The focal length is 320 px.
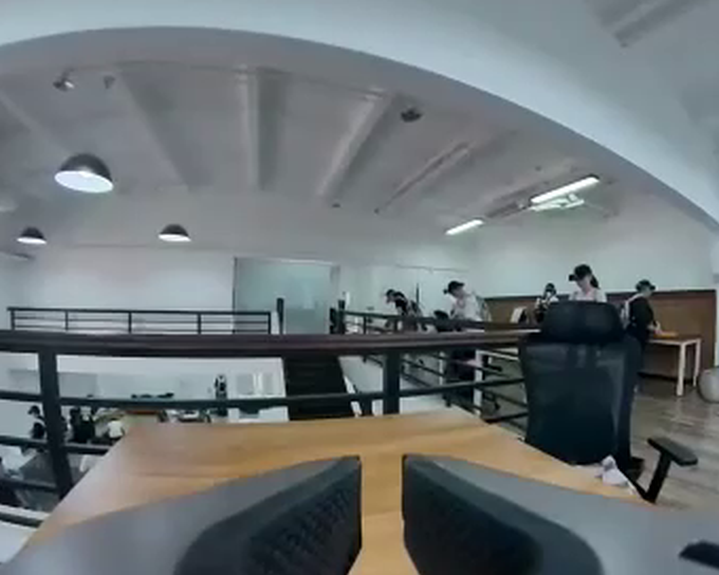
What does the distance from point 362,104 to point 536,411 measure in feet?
13.11

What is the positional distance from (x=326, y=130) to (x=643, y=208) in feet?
16.26

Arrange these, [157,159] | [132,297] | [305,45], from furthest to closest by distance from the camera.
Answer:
[132,297]
[157,159]
[305,45]

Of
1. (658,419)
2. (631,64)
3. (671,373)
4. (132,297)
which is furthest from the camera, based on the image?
(132,297)

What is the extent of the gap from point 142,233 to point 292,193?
10.082 feet

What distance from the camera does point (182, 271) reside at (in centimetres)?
578.6

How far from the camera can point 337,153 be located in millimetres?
5087

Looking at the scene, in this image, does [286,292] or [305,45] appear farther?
[286,292]

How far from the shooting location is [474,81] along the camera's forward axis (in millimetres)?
1302

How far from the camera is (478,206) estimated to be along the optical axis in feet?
20.48

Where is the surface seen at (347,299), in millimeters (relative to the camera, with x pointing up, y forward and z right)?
(-251, 6925, -257)

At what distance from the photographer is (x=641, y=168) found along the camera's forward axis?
69.39 inches

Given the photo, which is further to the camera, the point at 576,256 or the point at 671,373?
the point at 576,256

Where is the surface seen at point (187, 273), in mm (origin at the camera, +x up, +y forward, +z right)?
(290, 5817, -3338)

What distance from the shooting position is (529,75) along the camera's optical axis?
1.43 meters

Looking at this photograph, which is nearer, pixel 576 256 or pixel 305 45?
pixel 305 45

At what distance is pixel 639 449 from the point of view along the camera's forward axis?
1.95 metres

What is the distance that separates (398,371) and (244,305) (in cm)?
562.5

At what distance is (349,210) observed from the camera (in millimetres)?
7046

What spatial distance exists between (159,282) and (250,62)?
560.9 cm

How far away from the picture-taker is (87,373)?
15.052 feet

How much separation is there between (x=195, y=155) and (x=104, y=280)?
2.91 meters

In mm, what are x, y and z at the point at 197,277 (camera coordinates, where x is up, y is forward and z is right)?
(206, 5893, -3150)
